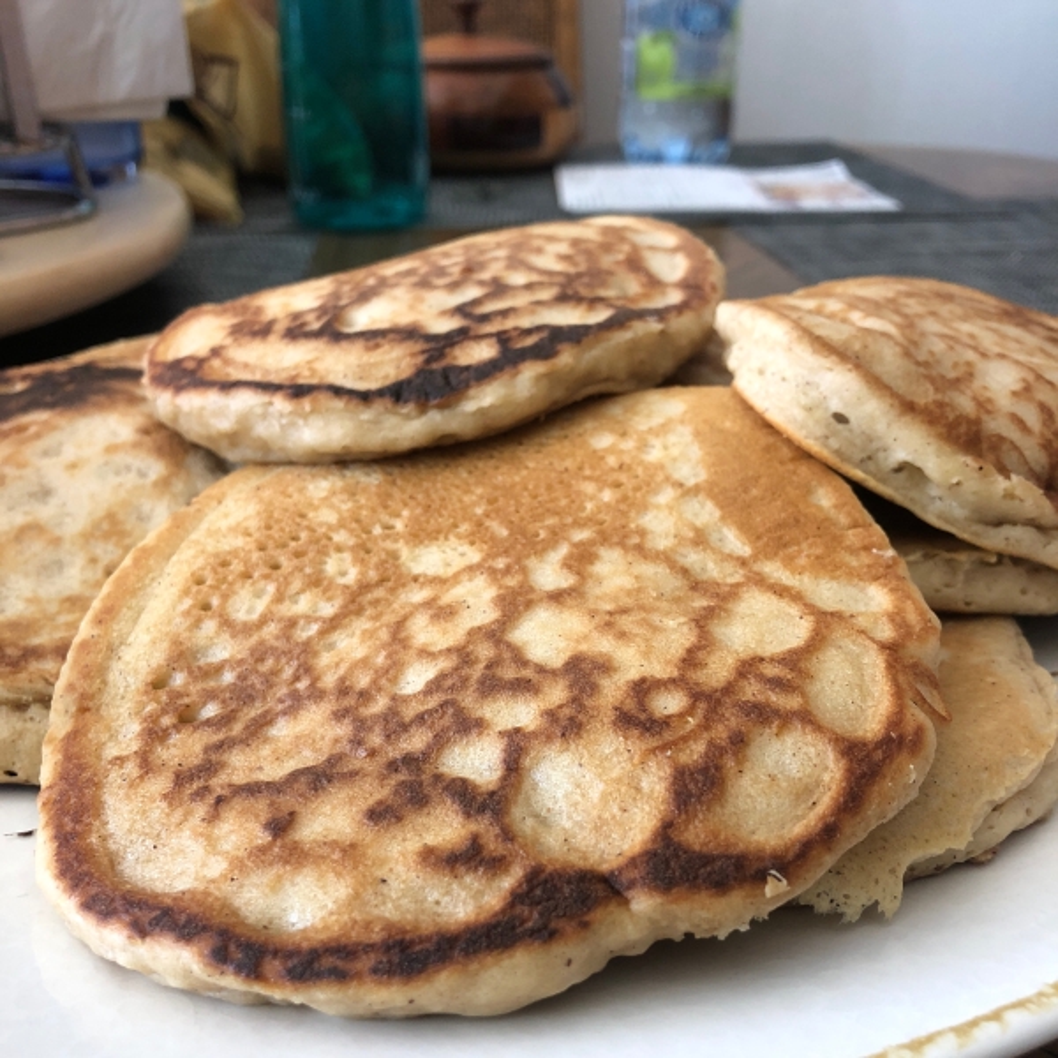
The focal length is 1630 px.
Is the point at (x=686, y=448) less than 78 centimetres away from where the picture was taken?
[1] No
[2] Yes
[2] Yes
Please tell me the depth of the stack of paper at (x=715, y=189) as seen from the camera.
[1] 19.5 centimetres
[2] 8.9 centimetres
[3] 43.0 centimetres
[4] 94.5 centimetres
[4] 94.5 centimetres
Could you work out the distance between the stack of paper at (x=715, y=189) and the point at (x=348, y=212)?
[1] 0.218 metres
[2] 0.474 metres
[1] 0.218 metres
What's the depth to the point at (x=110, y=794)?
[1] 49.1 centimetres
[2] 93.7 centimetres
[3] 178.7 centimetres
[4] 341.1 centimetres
[1] 49.1 centimetres
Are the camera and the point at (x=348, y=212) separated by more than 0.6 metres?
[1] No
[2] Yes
[2] Yes
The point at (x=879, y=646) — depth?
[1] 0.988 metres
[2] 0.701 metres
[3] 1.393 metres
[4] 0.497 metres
[4] 0.497 metres
